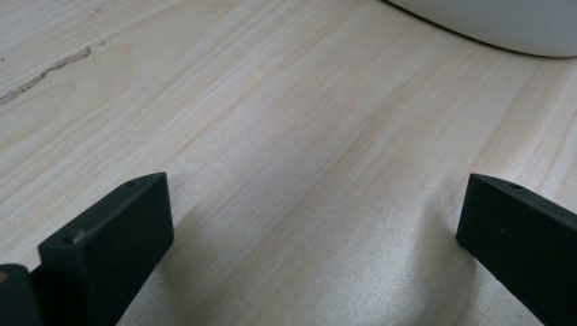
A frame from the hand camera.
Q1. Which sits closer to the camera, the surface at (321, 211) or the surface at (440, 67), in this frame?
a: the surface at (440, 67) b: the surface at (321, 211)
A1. b

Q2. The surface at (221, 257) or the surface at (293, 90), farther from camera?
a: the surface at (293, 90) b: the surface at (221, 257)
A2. a

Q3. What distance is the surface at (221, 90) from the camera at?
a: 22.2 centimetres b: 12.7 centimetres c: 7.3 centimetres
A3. b

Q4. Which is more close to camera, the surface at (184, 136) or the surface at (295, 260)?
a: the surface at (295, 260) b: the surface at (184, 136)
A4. a

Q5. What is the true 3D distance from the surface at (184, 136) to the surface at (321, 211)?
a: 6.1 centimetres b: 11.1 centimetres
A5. a

